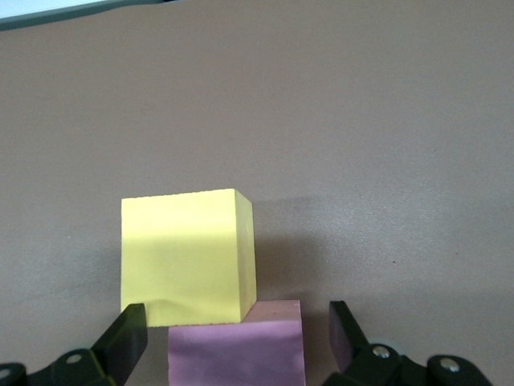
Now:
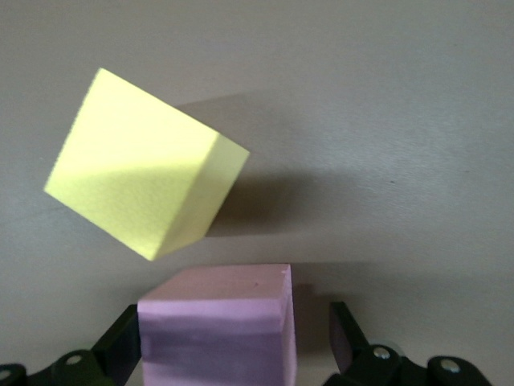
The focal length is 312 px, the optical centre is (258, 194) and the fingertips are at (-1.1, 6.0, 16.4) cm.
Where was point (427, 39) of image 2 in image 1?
[413, 144]
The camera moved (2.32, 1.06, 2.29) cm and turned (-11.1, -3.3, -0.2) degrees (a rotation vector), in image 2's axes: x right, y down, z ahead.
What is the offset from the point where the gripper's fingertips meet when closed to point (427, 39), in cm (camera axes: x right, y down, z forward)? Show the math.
Match in image 1: (413, 144)
Lens distortion: small
Corrected for the turn = (413, 144) rotated by (11.1, 3.3, 0.2) degrees = (445, 77)
Parallax in y = 77 − 39 = 38 px
Pixels from centre = 77 − 194 = -117 px
Depth = (focal length × move down − pixels from centre × move ahead) / parallax = (312 × 1.06 − (-117) × 2.29) / 38 = (330.72 − (-267.93)) / 38 = 598.65 / 38 = 15.8 cm
Right of the camera ≈ 8.7 cm
Down from the camera ≈ -7.9 cm
From the fingertips = (right, down, depth) − fingertips = (8.7, -7.9, 15.8) − (-1.1, 6.0, 16.4) = (9.8, -13.9, -0.6) cm
Between the fingers? no
